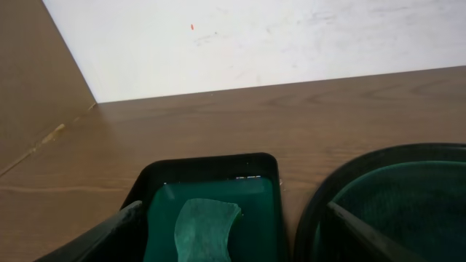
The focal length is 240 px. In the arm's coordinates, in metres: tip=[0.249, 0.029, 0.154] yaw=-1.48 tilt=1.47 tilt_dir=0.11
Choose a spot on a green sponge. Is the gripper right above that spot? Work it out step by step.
Green sponge: pixel (207, 215)
Spot straight below the gripper: below the image
Gap right in the image ≈ -0.050 m
Gap up in the image ≈ 0.108 m
Image right, in the arm's axes = (cos(yaw), sin(yaw)) = (cos(-1.48), sin(-1.48)) = (0.091, -0.996)
Image up, in the arm's axes = (-sin(yaw), cos(yaw)) = (0.996, 0.091)
Move = gap right × image right + gap up × image up = -0.050 × (0.091, -0.996) + 0.108 × (0.996, 0.091) = (0.103, 0.060) m
New position = tip + move = (0.249, 0.029) + (0.103, 0.060) = (0.352, 0.089) m
Length of the move = √(0.103² + 0.060²) = 0.119 m
Lined up (within 0.02 m)? 0.119 ≥ 0.02, so no
